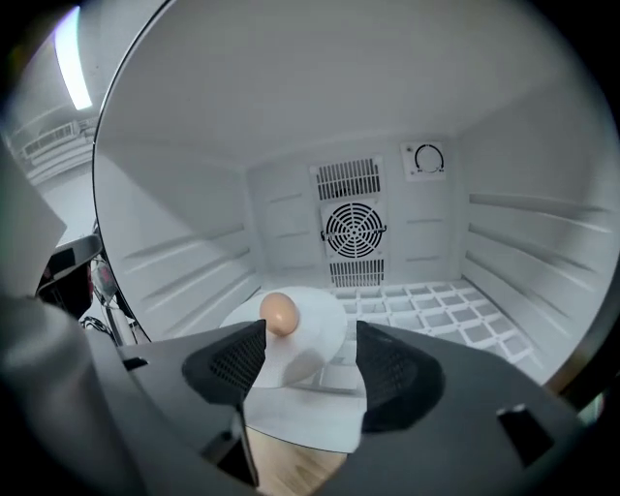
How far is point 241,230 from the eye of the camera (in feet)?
0.737

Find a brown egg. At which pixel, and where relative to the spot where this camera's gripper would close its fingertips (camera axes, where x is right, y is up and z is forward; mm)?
[279, 315], offset (-23, -12, 32)

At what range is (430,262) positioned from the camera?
192 millimetres

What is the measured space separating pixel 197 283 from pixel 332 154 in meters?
0.243

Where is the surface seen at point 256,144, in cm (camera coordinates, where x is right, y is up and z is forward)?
(-7.1, 14.2, 16.4)

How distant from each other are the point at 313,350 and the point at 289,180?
222mm

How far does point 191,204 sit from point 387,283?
0.303 m

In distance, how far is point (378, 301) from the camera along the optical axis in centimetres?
17.0

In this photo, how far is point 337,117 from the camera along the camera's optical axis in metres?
0.131

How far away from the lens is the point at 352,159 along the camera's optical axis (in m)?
0.180

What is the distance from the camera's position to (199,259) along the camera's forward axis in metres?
0.152

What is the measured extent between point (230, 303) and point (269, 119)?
235 mm

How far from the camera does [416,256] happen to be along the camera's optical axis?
0.646 ft

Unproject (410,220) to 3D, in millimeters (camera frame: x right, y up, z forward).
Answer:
(145, 44, 184)

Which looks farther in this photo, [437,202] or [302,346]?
[437,202]

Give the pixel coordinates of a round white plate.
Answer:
[312,335]

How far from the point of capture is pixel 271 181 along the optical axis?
217 millimetres

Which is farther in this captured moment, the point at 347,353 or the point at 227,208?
the point at 227,208

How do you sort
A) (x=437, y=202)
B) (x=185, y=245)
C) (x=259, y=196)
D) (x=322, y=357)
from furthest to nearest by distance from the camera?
(x=259, y=196)
(x=437, y=202)
(x=185, y=245)
(x=322, y=357)
